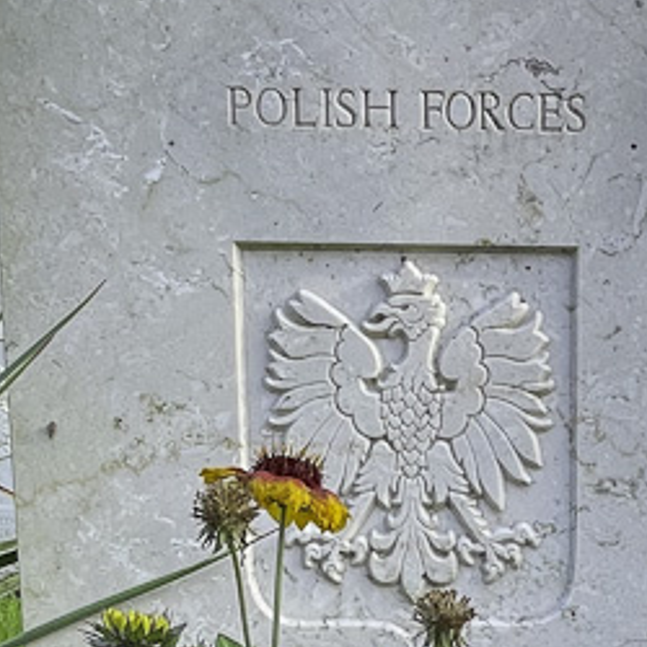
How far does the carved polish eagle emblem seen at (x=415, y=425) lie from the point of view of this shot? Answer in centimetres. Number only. 75.1
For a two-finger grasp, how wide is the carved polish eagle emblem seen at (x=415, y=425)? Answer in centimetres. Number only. 13.2
